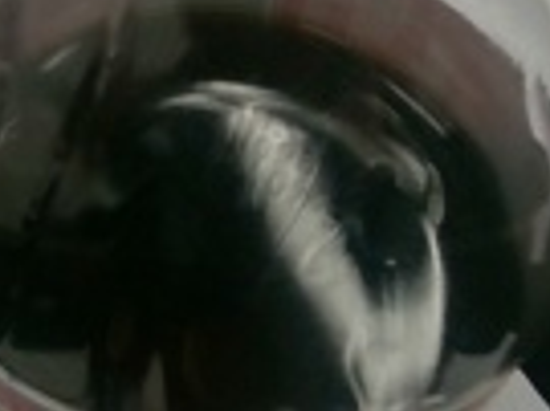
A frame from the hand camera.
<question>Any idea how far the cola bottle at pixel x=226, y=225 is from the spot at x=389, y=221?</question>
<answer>Roughly 0.013 m</answer>
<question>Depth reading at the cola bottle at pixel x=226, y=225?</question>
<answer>Roughly 0.070 m</answer>
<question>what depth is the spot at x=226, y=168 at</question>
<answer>Roughly 0.070 m</answer>
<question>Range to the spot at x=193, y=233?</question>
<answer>Roughly 0.070 m</answer>
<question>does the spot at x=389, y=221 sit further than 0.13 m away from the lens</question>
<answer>No</answer>
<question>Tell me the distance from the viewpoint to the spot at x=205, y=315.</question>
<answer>Roughly 0.071 m</answer>
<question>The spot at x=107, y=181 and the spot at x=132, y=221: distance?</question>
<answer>Roughly 0.004 m</answer>
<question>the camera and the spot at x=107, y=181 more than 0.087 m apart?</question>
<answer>No</answer>
